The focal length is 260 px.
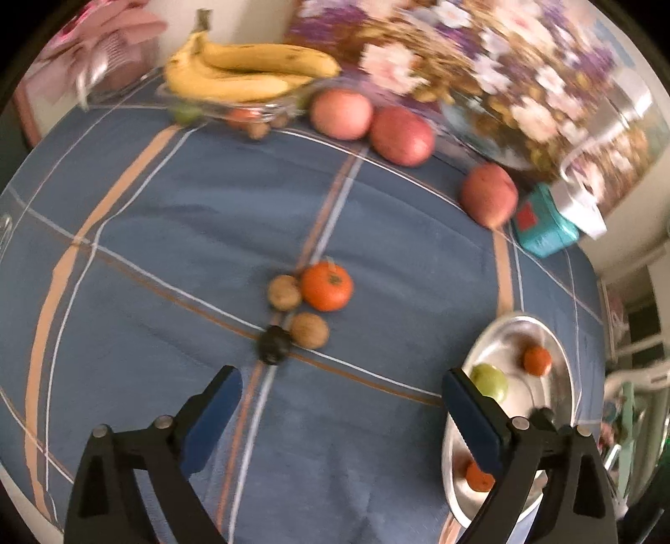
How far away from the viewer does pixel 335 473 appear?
0.507 feet

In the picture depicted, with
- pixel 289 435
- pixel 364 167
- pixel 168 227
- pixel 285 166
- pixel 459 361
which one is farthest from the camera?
pixel 364 167

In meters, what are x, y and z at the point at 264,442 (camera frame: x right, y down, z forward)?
(-0.051, 0.103, 0.152)

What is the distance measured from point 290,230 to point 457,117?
0.271 meters

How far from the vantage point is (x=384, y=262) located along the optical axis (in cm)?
22.2

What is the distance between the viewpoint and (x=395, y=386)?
0.190 meters

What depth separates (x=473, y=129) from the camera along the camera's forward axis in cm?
25.9

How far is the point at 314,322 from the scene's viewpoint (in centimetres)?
17.1

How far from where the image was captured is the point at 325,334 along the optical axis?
6.91 inches

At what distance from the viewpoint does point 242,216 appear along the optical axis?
0.665 ft

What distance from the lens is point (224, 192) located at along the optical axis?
20.5cm

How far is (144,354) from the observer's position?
0.146 meters

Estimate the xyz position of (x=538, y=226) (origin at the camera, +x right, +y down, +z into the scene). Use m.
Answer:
(0.275, -0.092, 0.266)

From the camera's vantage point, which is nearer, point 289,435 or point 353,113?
point 289,435

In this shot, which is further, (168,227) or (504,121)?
(504,121)

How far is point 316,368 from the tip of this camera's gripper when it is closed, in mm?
56

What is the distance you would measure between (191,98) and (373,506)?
41.9 centimetres

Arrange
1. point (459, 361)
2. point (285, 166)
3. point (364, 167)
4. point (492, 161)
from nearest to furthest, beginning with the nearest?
point (459, 361)
point (285, 166)
point (364, 167)
point (492, 161)

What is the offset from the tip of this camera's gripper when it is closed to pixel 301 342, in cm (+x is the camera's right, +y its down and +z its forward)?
(-2.5, -0.1, 4.1)

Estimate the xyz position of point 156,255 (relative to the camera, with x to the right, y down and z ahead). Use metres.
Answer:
(-0.150, -0.031, 0.171)

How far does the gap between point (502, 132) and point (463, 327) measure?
27.3 cm

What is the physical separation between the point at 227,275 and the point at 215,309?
2.8cm

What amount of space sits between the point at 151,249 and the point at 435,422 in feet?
0.915

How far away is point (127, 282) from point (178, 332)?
6.6 cm

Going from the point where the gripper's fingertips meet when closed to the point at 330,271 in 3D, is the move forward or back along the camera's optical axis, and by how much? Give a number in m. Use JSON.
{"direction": "forward", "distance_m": 0.048}

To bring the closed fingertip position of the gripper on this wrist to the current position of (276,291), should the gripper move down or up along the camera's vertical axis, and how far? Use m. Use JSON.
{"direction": "up", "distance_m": 0.036}

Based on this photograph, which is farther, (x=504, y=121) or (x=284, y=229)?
(x=504, y=121)
